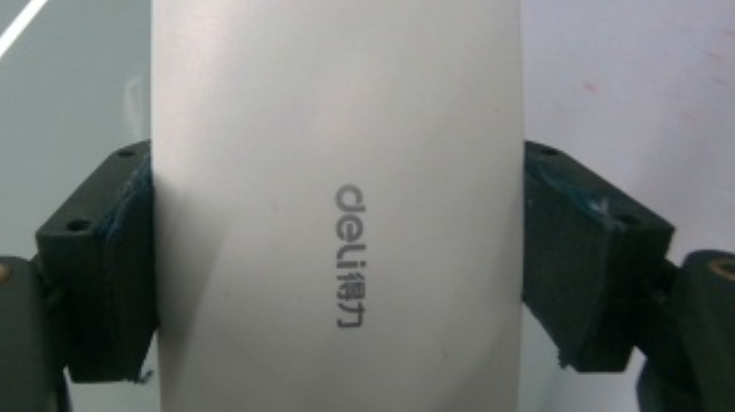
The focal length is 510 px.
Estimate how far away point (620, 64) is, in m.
0.241
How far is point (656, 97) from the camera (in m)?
0.222
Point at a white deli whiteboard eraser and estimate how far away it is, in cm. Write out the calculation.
Position in the image: (338, 137)
Opposite edges: (156, 207), (521, 207)
Apparent span = 521 - 156 = 365 px
True span ≈ 6.4 cm
Depth = focal length * true span / apparent span = 510 * 6.4 / 365 = 8.9 cm
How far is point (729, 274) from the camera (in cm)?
6.4
